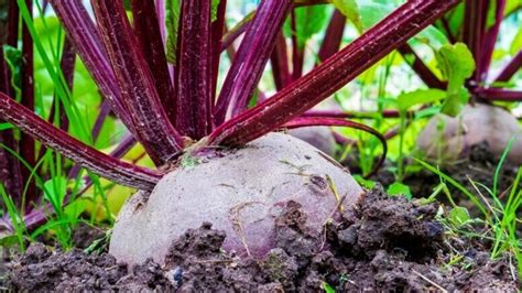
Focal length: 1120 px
the purple stalk near (45,209) distance from viewpoint: 21.8 inches
Distance (the purple stalk near (45,209), the beetroot near (235,197)): 5.6 inches
